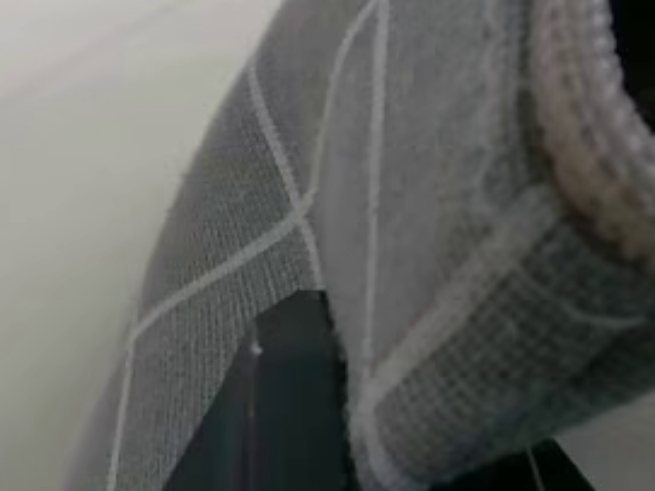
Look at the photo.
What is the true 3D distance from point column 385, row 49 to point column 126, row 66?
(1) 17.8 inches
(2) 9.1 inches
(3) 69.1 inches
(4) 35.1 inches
(2)
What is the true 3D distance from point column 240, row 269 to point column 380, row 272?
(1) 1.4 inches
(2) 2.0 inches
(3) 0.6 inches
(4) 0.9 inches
(2)
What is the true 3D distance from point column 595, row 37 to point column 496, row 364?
0.8 inches.
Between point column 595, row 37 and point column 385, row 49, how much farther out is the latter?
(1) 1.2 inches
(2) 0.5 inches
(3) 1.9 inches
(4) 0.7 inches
(1)
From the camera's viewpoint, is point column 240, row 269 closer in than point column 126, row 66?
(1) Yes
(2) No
(1)
